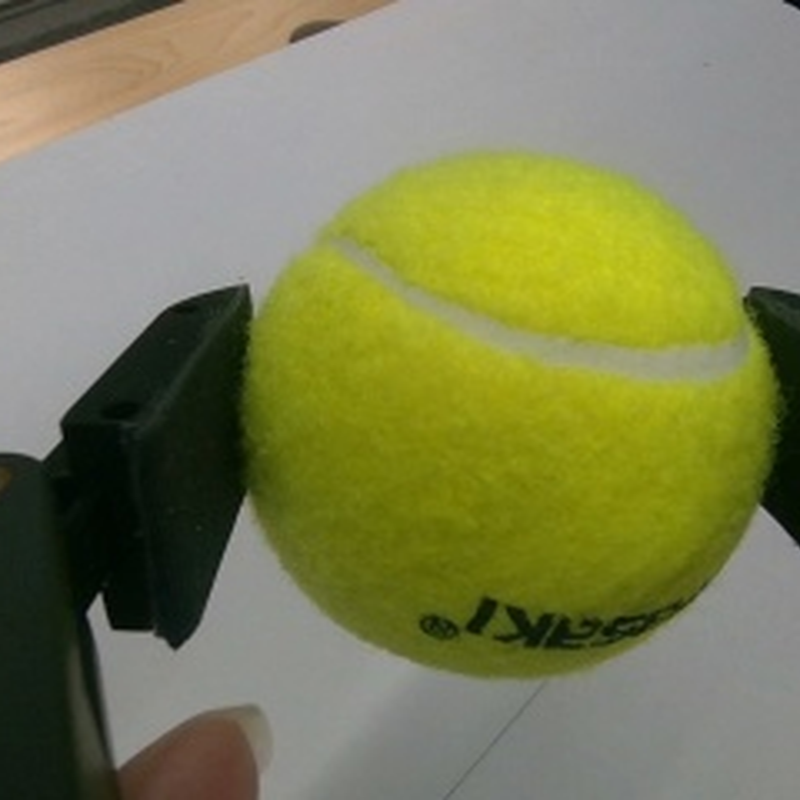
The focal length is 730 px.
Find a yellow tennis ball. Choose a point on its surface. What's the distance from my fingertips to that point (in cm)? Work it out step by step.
Where the fingertips would meet: at (482, 369), depth ≈ 10.8 cm
Yellow tennis ball: at (511, 408), depth ≈ 7.7 cm
Ahead = object depth − fingertip depth = 7.7 − 10.8 = -3.1 cm
Right of the fingertips ≈ 0.2 cm
Down from the fingertips ≈ 0.5 cm
Distance = √(ahead² + right² + down²) = √((-3.1)² + 0.2² + 0.5²) = 3.1 cm
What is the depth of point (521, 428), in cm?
7.7
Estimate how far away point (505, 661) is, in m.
0.090
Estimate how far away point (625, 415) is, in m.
0.079
